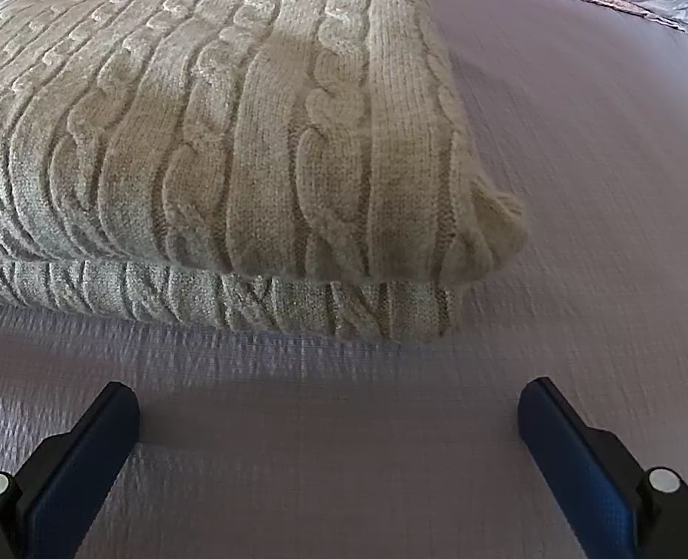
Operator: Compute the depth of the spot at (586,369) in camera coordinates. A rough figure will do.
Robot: About 0.12 m.
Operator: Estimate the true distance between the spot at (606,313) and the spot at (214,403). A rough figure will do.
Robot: About 0.13 m.
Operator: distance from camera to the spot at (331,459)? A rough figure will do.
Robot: About 0.11 m.
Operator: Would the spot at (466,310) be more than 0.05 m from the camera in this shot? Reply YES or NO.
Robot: YES.
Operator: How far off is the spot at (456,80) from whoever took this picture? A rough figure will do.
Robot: About 0.20 m.
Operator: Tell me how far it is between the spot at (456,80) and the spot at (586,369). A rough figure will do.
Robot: About 0.14 m.
